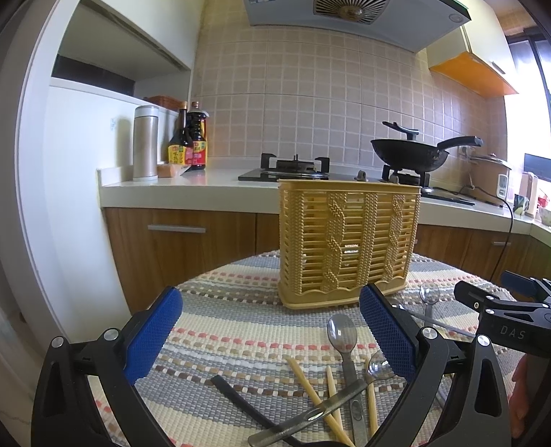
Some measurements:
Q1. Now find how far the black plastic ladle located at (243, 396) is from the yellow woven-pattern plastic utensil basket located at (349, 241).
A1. ~19.0 centimetres

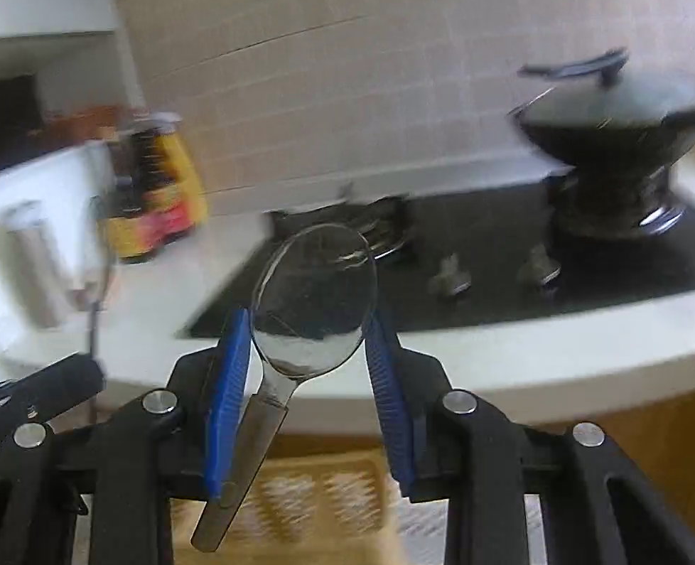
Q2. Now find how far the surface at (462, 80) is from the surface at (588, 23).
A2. ~29.8 centimetres

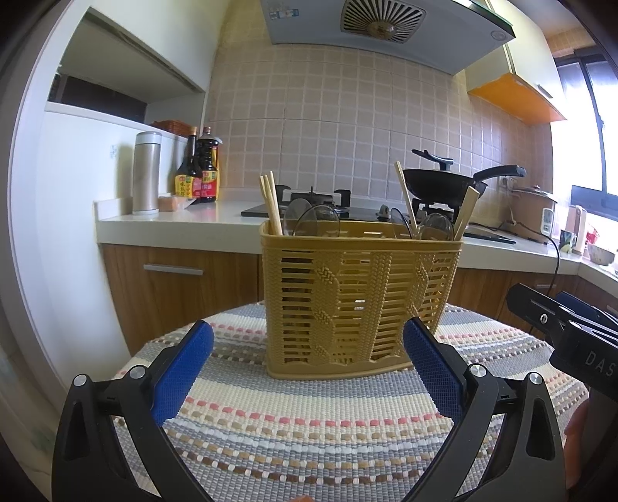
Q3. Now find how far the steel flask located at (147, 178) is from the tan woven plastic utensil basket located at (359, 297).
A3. ~53.8 centimetres

